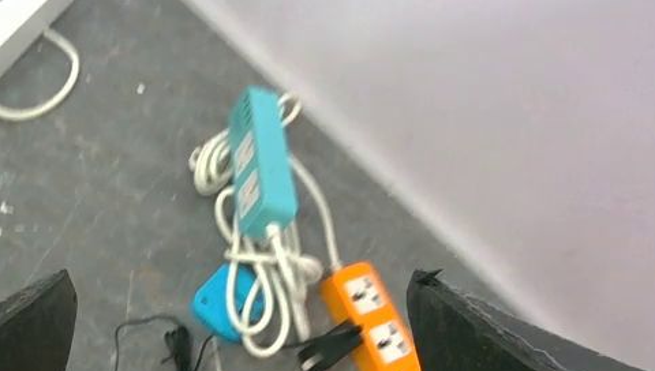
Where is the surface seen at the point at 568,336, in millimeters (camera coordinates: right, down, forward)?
(274, 175, 711)

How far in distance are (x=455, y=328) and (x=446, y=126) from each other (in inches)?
22.08

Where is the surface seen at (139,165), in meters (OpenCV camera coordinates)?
(-0.185, -0.020, 0.564)

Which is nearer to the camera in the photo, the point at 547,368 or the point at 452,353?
the point at 547,368

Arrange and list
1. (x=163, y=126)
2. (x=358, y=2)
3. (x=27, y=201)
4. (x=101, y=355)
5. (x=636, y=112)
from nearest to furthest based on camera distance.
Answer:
(x=101, y=355) < (x=27, y=201) < (x=636, y=112) < (x=163, y=126) < (x=358, y=2)

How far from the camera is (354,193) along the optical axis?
0.68 m

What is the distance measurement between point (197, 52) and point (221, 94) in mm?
65

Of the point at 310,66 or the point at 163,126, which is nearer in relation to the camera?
the point at 163,126

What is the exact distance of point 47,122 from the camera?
1.774 ft

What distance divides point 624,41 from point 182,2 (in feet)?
1.57

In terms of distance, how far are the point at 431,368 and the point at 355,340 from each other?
412mm

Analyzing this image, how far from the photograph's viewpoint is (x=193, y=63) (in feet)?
2.21

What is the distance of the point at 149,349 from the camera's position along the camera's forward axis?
470mm

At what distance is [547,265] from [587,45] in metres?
0.25

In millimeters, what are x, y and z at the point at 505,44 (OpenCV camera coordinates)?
(165, -132, 592)

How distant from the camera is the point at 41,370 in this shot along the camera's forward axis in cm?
11.5

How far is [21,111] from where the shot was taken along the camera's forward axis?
534 millimetres

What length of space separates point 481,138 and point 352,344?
265 millimetres

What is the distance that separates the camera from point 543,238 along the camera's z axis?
671 millimetres

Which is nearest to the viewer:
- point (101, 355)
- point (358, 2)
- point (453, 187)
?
point (101, 355)

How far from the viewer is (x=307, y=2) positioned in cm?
67.4

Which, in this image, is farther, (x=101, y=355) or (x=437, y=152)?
(x=437, y=152)

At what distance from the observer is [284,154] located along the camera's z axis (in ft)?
1.71
